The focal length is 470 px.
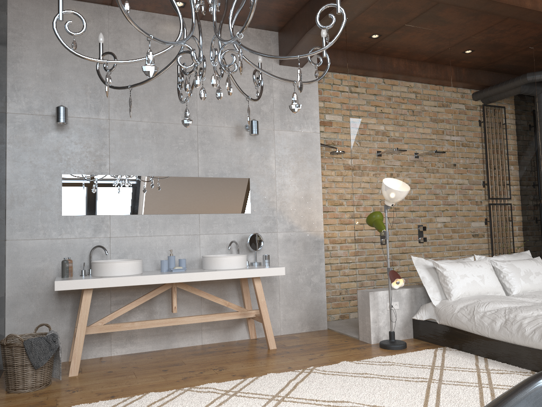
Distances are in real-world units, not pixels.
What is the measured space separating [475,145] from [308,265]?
7.94ft

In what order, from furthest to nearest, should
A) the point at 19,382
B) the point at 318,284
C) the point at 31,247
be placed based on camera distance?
the point at 318,284
the point at 31,247
the point at 19,382

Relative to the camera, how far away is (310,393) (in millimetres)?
3136

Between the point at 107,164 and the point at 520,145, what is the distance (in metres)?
4.85

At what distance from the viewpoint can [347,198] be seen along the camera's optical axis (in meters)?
6.00

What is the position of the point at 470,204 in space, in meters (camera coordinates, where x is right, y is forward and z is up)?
(2.30, 5.41, -0.02)

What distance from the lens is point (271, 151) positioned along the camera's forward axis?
5.17m

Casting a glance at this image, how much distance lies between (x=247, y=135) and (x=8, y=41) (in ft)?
7.85

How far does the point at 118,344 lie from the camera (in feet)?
14.4

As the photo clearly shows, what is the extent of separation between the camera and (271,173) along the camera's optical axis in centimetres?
515

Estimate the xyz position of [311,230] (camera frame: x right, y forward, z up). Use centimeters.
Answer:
(46, 529, -30)

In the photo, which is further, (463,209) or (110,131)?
(463,209)

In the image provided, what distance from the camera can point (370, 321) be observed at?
452 centimetres

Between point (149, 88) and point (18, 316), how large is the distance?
7.96ft

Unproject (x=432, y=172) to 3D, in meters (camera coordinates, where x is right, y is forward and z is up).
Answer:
(1.80, 5.23, 0.34)

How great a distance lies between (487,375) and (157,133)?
357cm

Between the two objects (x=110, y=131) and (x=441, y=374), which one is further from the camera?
(x=110, y=131)

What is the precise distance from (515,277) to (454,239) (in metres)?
0.75

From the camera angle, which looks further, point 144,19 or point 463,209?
point 463,209

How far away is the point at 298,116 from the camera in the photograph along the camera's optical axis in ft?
17.5

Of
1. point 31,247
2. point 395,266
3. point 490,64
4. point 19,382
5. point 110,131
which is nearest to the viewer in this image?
point 19,382

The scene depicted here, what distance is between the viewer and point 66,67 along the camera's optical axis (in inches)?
173

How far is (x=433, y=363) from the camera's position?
377cm
